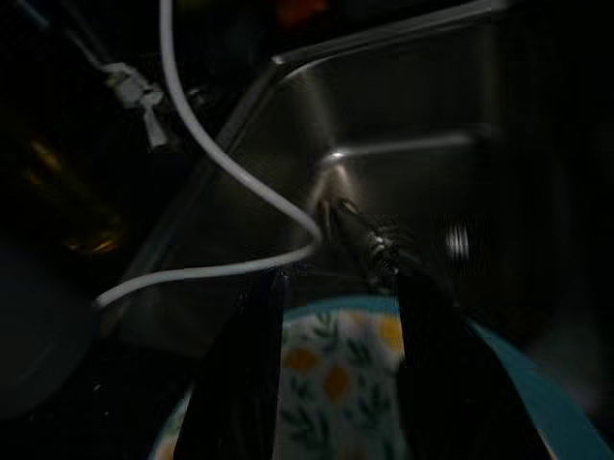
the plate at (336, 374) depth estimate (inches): 6.9
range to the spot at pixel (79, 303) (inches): 13.0
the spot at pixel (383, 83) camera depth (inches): 22.4
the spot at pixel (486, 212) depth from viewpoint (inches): 19.6
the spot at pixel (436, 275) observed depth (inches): 18.7
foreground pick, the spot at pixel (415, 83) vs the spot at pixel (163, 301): spot at pixel (163, 301)
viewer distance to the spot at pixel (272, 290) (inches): 3.7
